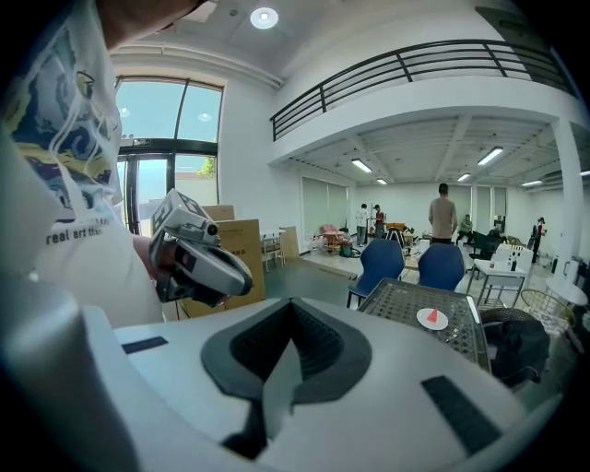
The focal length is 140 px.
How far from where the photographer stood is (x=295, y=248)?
159.68 inches

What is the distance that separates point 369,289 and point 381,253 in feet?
1.252

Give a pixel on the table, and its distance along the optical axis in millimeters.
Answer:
[406, 304], 574 millimeters

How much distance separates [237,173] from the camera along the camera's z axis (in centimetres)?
285.0

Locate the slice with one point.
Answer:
(431, 315)

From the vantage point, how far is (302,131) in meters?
2.332

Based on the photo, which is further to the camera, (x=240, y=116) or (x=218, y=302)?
(x=240, y=116)

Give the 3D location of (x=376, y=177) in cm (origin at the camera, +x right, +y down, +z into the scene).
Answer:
(336.4, -222.9, 499.8)

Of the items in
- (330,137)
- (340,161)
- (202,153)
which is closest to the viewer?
(330,137)

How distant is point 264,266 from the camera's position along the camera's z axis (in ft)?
10.055

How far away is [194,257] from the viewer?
0.448 feet

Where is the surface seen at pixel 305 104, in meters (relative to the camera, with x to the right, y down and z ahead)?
(0.249, -2.748, 2.381)

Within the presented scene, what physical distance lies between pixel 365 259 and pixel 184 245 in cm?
155.3

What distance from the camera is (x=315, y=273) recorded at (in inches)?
109.07

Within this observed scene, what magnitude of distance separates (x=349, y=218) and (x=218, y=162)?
5.535m

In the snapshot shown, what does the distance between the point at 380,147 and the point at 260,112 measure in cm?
312.8

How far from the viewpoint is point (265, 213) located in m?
3.444

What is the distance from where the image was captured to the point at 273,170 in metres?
3.456

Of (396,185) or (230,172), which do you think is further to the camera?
(396,185)
